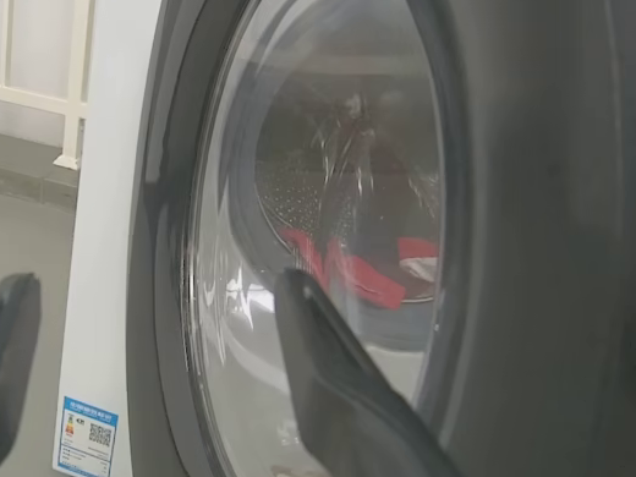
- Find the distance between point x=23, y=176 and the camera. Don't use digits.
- one hundred twenty-seven centimetres
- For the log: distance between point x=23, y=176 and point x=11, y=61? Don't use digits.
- twenty-seven centimetres
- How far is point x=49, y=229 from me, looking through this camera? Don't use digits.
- one hundred twenty-nine centimetres
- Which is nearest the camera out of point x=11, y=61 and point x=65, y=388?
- point x=65, y=388
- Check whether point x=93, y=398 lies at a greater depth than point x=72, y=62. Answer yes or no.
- no
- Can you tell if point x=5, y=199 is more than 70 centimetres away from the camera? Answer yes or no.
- yes
